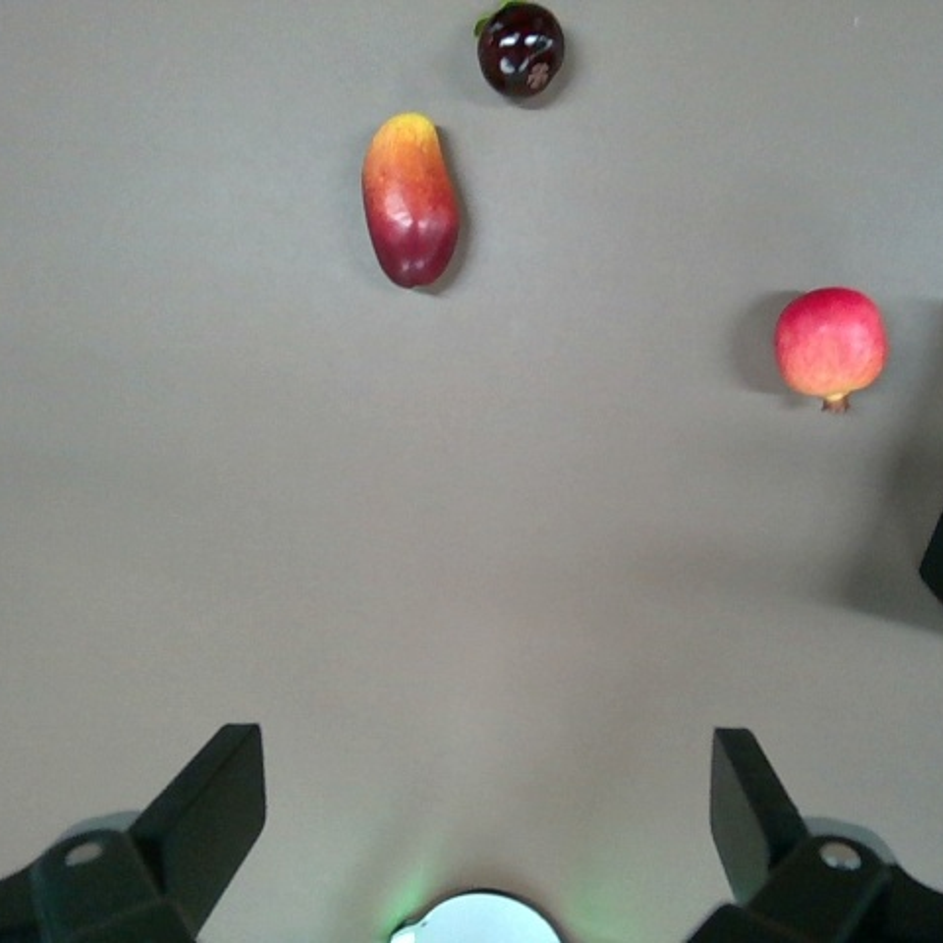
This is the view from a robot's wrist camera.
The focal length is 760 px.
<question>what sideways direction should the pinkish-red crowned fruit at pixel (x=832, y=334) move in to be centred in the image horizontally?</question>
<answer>left</answer>
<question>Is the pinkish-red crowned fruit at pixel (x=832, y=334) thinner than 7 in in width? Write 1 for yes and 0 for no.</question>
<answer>1</answer>
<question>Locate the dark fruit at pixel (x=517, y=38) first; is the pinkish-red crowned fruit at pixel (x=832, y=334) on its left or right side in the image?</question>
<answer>right</answer>
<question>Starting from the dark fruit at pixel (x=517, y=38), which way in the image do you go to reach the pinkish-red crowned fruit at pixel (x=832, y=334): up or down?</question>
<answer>down</answer>
